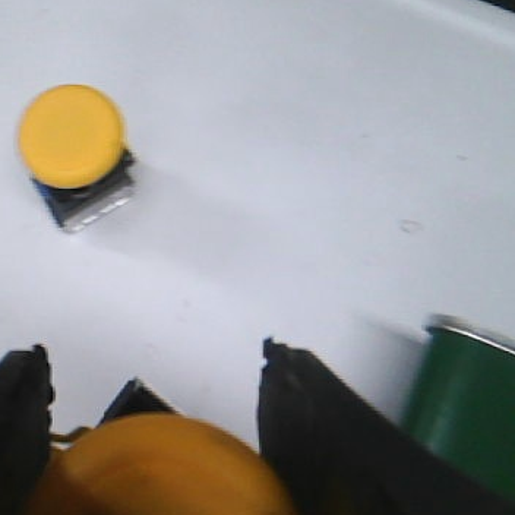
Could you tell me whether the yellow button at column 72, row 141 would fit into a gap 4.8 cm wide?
Yes
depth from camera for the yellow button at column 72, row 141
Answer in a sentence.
From the lens, the yellow button at column 72, row 141 is about 25.0 cm away.
